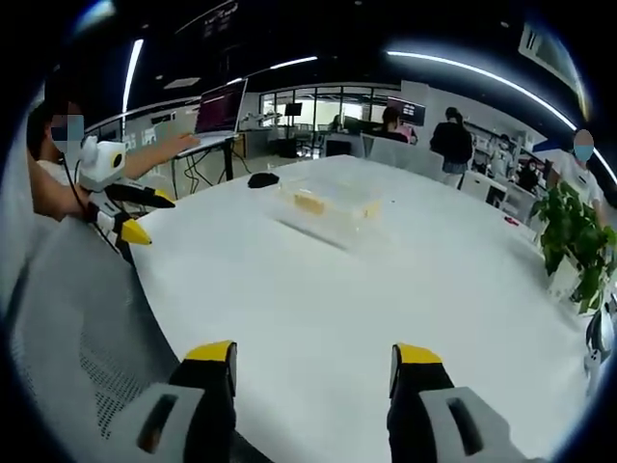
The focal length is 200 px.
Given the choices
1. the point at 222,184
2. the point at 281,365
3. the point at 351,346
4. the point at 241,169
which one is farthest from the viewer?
the point at 241,169

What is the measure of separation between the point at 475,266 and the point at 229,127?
2.815 feet

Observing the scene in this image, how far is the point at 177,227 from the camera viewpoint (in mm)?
379

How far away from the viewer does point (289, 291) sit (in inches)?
10.08

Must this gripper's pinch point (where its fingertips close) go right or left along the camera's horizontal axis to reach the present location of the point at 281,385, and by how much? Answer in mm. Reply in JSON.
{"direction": "left", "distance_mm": 38}

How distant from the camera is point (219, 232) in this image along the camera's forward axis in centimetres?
36.6

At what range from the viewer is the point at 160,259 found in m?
0.288

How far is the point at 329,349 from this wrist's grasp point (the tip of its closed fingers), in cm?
8.2

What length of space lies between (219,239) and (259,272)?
0.123 metres

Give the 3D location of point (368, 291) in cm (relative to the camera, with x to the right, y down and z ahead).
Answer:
(7.9, 6.2, 26.1)

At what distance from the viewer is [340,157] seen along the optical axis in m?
1.067

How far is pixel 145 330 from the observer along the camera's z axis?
7.00 inches

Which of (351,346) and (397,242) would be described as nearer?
(351,346)

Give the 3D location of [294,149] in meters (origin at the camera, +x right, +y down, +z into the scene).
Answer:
(-0.345, -2.172, 4.185)

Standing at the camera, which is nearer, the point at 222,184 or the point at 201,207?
the point at 201,207

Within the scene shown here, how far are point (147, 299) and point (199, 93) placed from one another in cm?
581.4

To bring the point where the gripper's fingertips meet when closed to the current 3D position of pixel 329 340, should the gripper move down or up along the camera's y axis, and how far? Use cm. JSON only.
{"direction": "down", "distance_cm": 4.6}

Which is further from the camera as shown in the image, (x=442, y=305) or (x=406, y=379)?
(x=442, y=305)

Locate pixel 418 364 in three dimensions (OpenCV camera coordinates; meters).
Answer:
(0.050, 0.054, 0.071)

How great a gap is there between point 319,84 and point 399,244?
17.441ft

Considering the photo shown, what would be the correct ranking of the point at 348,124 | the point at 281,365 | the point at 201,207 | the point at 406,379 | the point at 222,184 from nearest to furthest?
the point at 406,379 < the point at 281,365 < the point at 201,207 < the point at 222,184 < the point at 348,124

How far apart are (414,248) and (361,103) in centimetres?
476.5

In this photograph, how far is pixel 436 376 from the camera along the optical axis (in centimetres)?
5.9

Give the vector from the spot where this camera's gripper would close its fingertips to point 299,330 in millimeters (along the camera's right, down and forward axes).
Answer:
(-23, 38, 82)

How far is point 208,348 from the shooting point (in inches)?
3.44

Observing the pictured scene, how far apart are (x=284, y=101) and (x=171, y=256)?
5.670 metres

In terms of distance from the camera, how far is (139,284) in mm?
238
